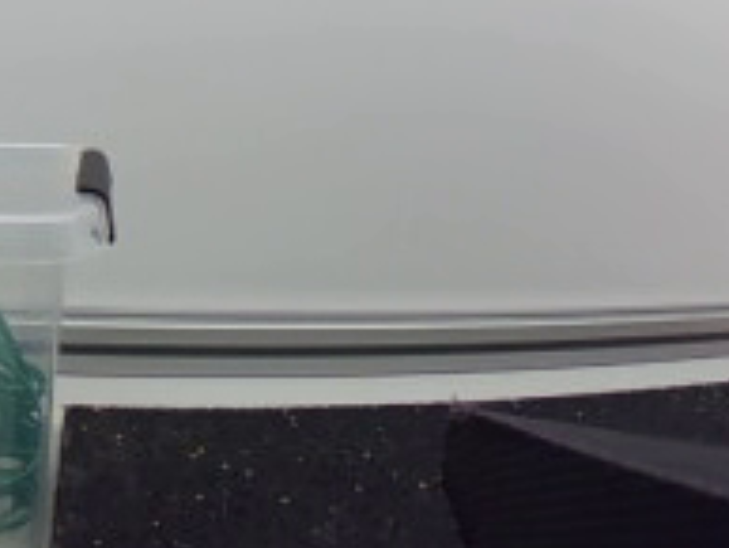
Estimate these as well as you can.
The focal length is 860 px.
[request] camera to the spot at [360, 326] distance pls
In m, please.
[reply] 0.647 meters
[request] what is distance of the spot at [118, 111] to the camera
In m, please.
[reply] 0.587 meters
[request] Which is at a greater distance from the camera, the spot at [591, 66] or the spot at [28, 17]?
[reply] the spot at [591, 66]
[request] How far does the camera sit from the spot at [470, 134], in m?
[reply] 0.670 meters
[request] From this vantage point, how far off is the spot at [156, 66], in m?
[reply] 0.586 meters
